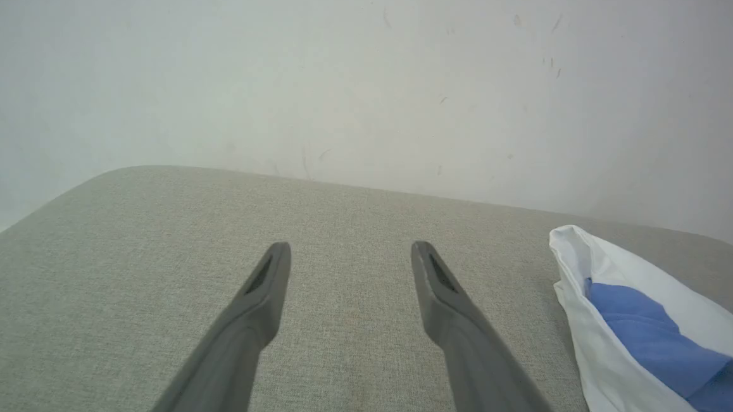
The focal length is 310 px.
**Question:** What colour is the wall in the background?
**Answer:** Off-white

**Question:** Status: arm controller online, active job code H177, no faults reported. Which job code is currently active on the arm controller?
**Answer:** H177

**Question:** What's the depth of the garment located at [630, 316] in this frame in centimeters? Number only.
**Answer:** 20.8

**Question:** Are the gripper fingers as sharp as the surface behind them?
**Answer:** No, the fingers look a bit blurry while the surface's texture is clearer.

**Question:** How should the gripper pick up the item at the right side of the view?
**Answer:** Pinch a raised fold of the fabric gently and lift it slowly so it doesn't slip or snag.

